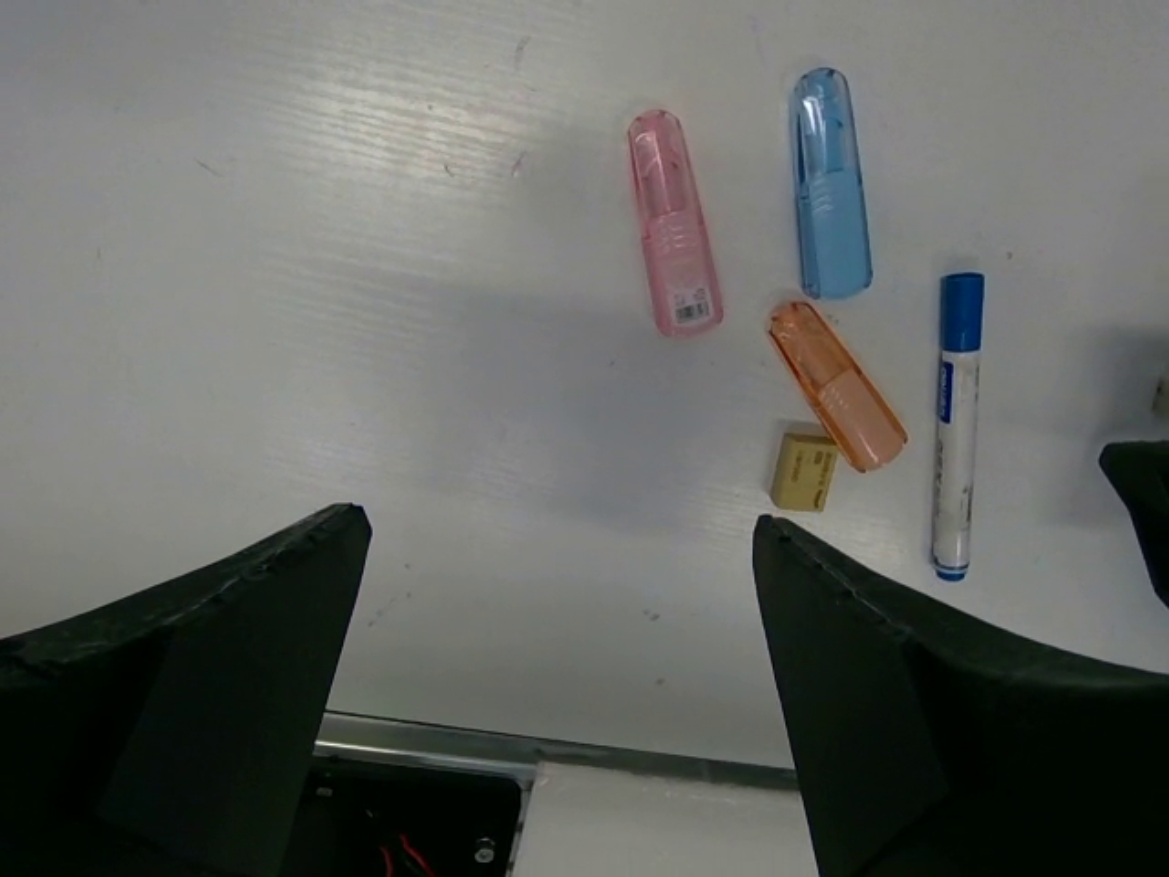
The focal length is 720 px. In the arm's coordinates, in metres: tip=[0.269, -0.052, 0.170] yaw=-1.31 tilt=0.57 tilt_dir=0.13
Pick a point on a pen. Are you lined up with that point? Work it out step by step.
Pen: at (959, 287)
Going straight down, the gripper lands at: (540, 366)
Error right in the image ≈ 0.171 m
Error up in the image ≈ 0.034 m
Image right, in the arm's axes = (cos(yaw), sin(yaw)) = (cos(-1.31), sin(-1.31)) = (0.258, -0.966)
Image up, in the arm's axes = (-sin(yaw), cos(yaw)) = (0.966, 0.258)
Move = error right × image right + error up × image up = 0.171 × (0.258, -0.966) + 0.034 × (0.966, 0.258) = (0.077, -0.156) m
Target = tip + move = (0.269, -0.052) + (0.077, -0.156) = (0.346, -0.208) m
Distance to move = √(0.077² + (-0.156)²) = 0.174 m
Lined up (within 0.02 m)? 0.174 ≥ 0.02, so no
